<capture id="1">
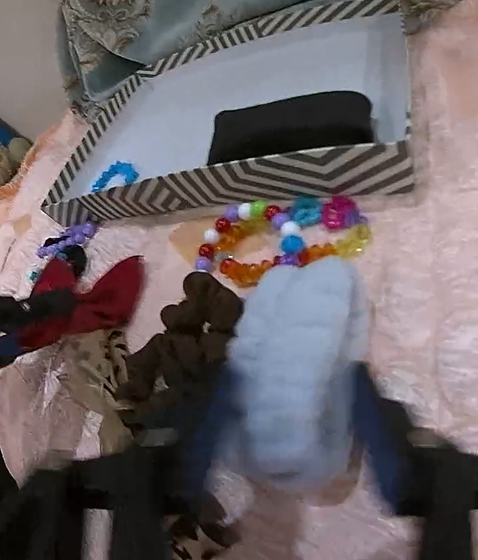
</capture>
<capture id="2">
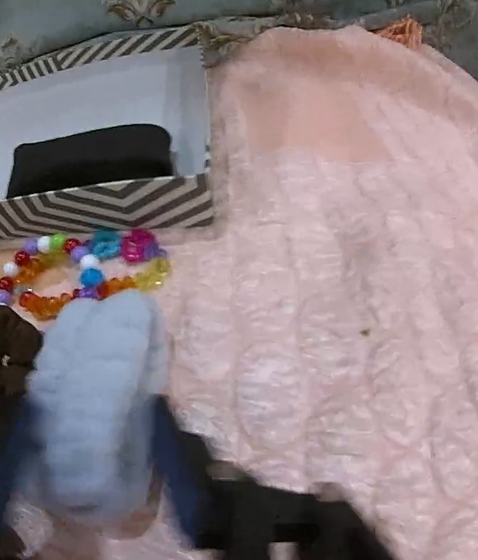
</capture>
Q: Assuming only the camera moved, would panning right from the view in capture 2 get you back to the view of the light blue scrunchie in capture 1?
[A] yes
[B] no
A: [B]
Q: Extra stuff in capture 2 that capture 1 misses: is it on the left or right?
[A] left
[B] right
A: [B]
